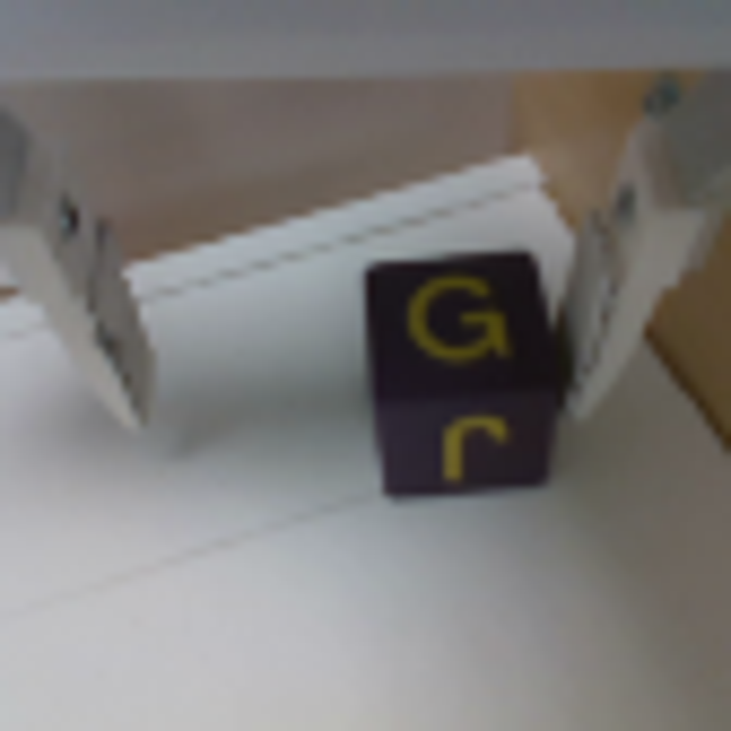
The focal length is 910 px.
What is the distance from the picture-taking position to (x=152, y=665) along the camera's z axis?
166 mm

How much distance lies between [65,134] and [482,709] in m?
0.24

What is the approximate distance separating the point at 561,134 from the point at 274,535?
0.10 metres

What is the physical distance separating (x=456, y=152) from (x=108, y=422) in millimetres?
173

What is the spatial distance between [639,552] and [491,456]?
3.5cm

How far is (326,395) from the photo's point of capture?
0.644ft

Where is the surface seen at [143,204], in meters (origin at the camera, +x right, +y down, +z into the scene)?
(-0.086, -0.061, 0.343)

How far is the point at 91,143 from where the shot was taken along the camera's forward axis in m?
0.32

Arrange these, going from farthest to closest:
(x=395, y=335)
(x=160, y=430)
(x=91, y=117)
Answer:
(x=91, y=117) > (x=160, y=430) > (x=395, y=335)

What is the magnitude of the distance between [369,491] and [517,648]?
41mm

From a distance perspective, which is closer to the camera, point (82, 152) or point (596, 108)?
point (596, 108)

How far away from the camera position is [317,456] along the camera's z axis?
0.616ft

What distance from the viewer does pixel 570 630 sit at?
6.42 inches

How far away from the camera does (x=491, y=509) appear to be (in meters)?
0.18

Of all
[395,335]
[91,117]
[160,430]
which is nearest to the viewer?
[395,335]

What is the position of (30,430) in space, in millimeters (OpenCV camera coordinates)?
(-75, 14, 202)

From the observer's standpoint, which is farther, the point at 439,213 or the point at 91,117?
the point at 91,117

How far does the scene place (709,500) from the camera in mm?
175

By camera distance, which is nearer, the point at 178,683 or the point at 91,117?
the point at 178,683

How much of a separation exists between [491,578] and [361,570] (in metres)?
0.02

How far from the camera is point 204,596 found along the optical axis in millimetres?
174

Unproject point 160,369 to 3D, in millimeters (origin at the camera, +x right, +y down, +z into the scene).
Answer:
(-48, 1, 207)

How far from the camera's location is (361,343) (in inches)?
7.98
